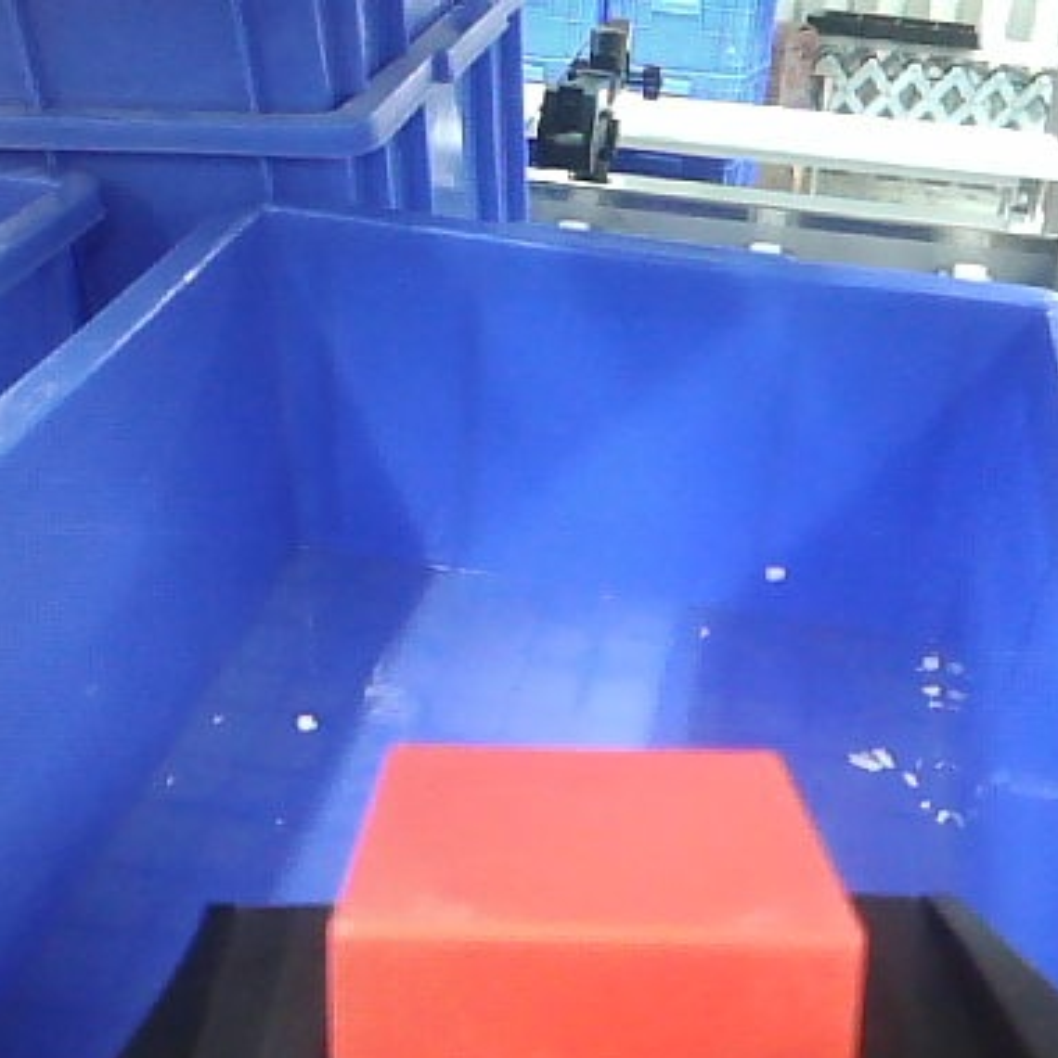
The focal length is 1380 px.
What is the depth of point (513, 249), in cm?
56.6
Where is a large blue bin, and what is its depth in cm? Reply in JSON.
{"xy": [288, 527], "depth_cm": 64.1}
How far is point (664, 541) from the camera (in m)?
0.624
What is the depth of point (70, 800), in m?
0.467
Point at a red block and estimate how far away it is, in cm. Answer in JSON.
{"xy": [597, 948], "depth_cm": 8.5}
